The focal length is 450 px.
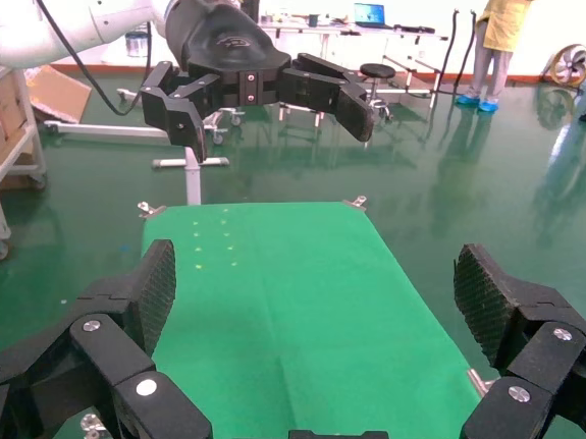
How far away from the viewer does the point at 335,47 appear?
4.012 meters

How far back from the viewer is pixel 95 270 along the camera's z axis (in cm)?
179.4

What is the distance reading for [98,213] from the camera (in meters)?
2.160

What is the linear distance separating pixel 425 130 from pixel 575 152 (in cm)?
111.0

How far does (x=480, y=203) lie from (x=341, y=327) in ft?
7.074

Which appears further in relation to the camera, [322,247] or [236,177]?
[236,177]

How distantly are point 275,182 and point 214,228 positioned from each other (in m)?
1.776

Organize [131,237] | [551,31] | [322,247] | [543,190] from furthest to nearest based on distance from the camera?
[551,31] → [543,190] → [131,237] → [322,247]

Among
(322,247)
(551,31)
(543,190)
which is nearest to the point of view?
(322,247)

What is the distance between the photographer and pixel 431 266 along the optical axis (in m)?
2.128

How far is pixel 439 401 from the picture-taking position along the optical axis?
665mm

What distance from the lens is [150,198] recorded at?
90.51 inches

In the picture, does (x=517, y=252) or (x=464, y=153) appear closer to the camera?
(x=517, y=252)

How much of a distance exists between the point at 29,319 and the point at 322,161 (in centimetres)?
206.4

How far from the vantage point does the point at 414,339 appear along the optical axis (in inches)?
30.43

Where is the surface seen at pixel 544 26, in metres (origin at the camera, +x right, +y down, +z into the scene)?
(2.613, -2.000, 4.641)

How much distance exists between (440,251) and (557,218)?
2.772 feet

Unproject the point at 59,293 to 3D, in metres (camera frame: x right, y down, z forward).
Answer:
(-0.884, 0.282, 1.662)

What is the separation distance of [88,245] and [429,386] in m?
1.670

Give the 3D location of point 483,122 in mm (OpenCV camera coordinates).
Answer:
(1631, -828, 3825)

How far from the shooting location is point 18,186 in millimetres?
2378

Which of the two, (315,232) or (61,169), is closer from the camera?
(315,232)

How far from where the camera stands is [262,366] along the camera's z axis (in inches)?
28.18
